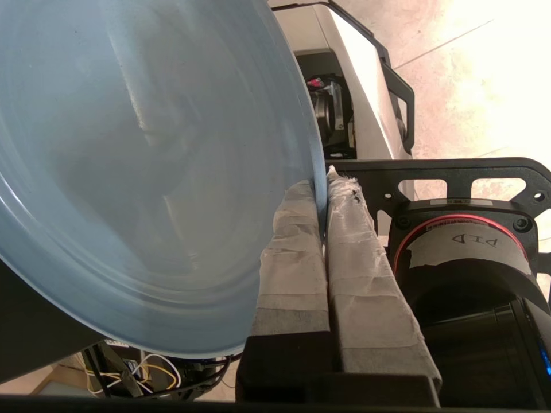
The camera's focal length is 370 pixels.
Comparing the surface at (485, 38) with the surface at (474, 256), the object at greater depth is the surface at (485, 38).
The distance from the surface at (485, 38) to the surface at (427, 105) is 20.5 cm.
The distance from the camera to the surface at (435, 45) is 92.7 cm.
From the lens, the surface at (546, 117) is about 91.8 cm away.
